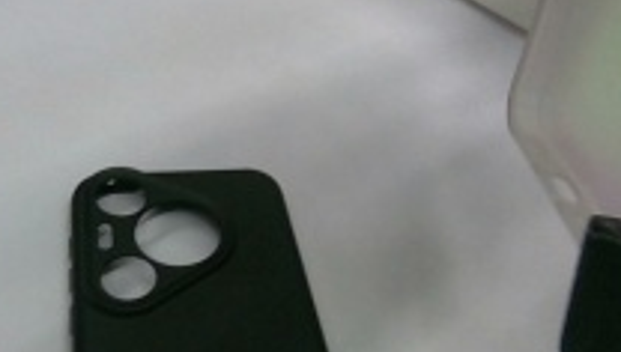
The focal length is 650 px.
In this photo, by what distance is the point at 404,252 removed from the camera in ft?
0.81

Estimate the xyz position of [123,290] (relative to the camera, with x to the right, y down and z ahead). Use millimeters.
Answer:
(-60, 37, 199)

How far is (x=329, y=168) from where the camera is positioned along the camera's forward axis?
0.895 ft

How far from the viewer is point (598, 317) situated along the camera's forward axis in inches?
3.55

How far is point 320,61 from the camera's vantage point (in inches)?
12.84

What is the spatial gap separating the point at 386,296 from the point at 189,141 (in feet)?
0.34

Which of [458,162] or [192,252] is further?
[458,162]

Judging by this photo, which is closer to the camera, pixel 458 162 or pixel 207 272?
pixel 207 272

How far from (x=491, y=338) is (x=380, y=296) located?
0.04 m

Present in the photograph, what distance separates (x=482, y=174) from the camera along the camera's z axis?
288 mm

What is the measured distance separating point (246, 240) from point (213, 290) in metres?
0.03

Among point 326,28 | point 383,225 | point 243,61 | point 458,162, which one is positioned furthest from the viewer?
point 326,28

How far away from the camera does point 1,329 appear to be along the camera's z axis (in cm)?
18.9

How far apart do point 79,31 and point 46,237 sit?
0.426 ft

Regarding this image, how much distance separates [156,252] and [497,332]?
0.12 metres

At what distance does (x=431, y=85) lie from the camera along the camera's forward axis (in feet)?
1.08

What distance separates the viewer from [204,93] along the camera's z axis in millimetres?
292

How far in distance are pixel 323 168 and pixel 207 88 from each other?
68 mm

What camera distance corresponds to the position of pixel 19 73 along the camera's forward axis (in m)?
0.28

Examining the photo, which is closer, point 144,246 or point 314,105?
point 144,246

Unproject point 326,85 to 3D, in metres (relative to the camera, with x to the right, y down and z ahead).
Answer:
(0.006, -0.042, 0.314)

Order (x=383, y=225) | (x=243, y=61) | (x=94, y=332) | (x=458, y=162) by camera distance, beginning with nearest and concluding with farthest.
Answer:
(x=94, y=332) → (x=383, y=225) → (x=458, y=162) → (x=243, y=61)

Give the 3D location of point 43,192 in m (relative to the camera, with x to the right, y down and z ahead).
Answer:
(-0.100, 0.006, 0.232)
